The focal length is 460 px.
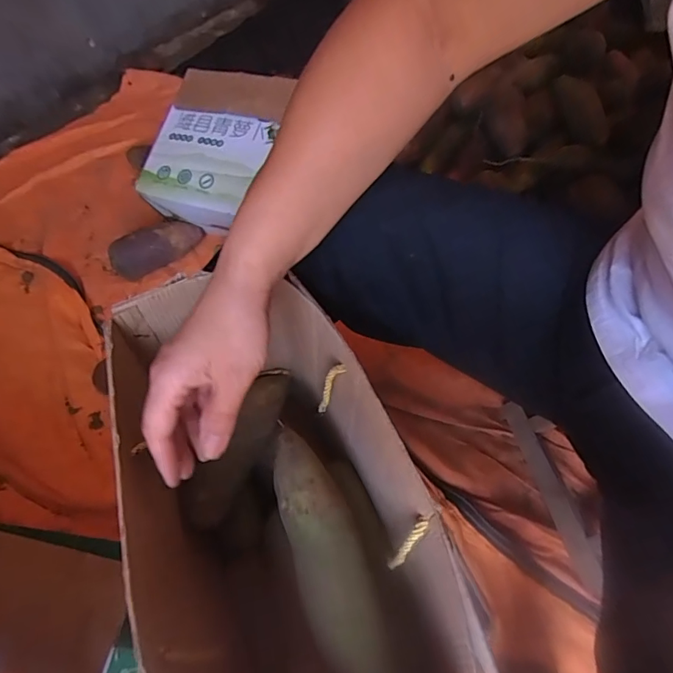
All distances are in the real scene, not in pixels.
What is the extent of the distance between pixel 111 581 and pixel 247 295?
1.207 feet

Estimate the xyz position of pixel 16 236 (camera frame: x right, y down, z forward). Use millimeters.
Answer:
(-661, -207, 958)

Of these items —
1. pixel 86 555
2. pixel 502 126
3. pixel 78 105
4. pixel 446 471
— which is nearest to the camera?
pixel 86 555

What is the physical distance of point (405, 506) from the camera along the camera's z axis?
33.5 centimetres

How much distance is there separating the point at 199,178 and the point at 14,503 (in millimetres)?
579

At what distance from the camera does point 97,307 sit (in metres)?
0.854

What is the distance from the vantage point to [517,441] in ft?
2.184

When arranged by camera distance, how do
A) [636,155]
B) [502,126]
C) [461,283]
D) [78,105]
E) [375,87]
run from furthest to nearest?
[78,105] > [502,126] > [636,155] > [461,283] > [375,87]

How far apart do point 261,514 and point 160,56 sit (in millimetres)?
1391

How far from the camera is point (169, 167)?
829mm

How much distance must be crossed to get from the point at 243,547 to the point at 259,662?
9.2 cm

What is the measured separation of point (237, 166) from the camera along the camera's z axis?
2.643ft

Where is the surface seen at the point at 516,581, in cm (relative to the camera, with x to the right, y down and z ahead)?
(21.8, 29.7, 56.2)

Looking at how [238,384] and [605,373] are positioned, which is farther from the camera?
[605,373]

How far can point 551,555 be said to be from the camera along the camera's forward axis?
0.583 meters

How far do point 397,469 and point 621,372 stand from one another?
16.5cm

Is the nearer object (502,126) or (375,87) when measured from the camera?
(375,87)

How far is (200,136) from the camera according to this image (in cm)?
83.5

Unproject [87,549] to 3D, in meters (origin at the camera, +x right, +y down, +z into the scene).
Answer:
(-0.257, 0.220, 0.480)

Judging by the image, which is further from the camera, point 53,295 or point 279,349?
point 53,295

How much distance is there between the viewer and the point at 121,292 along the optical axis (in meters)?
0.888

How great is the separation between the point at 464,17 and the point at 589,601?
2.066ft

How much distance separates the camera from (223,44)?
54.72 inches
